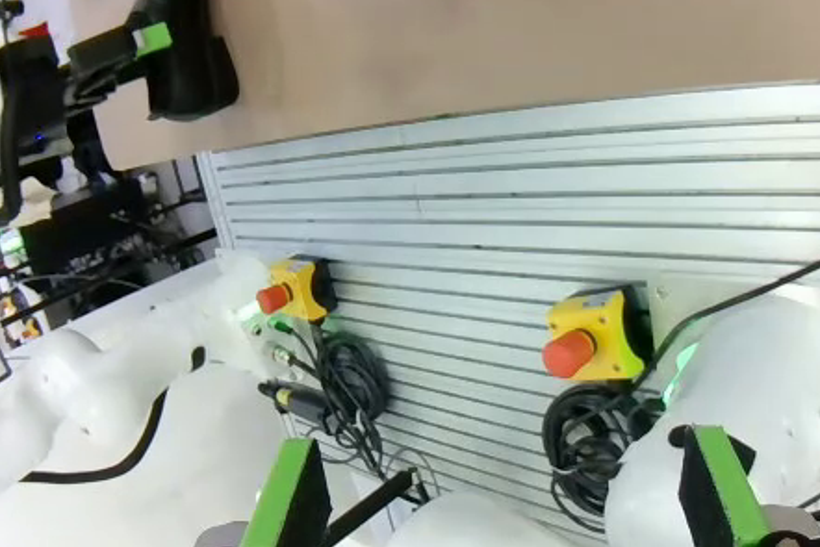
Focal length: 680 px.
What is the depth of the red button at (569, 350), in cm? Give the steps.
Real span ≈ 4.9 cm
Edges: (549, 371), (587, 333)
Span in the image = √((587 − 549)² + (371 − 333)²) = 54 px
Depth = focal length × real span / span in the image = 680 × 4.9 / 54 = 61.7 cm
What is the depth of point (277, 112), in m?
0.66
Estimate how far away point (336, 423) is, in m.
1.06
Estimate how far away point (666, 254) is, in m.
0.61
